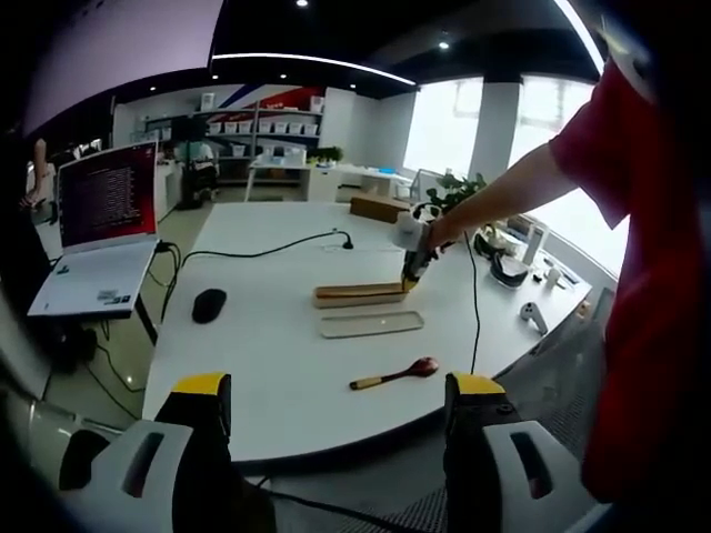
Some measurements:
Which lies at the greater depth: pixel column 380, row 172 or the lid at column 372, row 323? pixel column 380, row 172
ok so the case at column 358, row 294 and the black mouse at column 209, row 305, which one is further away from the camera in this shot the case
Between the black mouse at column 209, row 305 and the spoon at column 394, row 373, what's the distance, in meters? 0.395 metres
